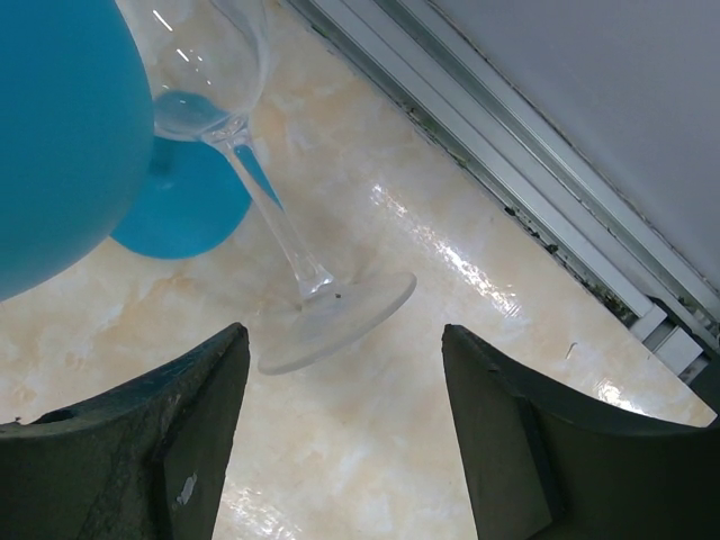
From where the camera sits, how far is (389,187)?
0.198 m

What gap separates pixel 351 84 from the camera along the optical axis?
191 millimetres

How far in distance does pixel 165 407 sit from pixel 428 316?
14.4 cm

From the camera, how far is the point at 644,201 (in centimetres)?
24.9

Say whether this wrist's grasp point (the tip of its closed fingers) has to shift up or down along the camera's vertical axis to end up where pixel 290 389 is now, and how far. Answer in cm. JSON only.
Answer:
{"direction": "down", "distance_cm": 3.5}

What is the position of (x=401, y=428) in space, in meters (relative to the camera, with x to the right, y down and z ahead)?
(0.020, 0.076, 0.216)

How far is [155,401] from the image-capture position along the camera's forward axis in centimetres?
8.3

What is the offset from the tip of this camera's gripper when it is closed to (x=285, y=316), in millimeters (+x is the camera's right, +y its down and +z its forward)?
(-31, 0, 56)

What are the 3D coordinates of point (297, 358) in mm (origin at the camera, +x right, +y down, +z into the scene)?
(-29, 39, 206)

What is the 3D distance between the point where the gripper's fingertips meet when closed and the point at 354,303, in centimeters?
5.4

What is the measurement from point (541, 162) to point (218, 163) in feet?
0.580

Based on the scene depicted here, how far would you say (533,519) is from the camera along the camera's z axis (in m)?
0.077

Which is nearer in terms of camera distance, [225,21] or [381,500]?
[225,21]

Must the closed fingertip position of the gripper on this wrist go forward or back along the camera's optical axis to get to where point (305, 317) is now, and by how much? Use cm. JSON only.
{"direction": "forward", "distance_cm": 5.6}

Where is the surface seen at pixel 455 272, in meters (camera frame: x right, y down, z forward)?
(0.044, 0.000, 0.206)

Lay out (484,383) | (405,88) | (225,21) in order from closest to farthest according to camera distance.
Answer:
(484,383) < (225,21) < (405,88)

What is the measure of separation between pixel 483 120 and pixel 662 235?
0.422 feet

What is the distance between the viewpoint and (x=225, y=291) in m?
0.202

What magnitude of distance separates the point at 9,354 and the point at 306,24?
0.201m

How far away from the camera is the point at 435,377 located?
0.699 feet

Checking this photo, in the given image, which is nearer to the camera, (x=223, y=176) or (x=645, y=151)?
(x=223, y=176)

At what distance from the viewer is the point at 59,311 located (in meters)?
0.200

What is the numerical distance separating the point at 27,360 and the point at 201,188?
0.380 ft

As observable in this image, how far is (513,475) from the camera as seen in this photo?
0.283 feet

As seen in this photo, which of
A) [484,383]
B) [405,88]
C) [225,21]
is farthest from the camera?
[405,88]

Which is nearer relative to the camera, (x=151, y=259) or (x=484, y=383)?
(x=484, y=383)

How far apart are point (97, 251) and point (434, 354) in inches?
6.38
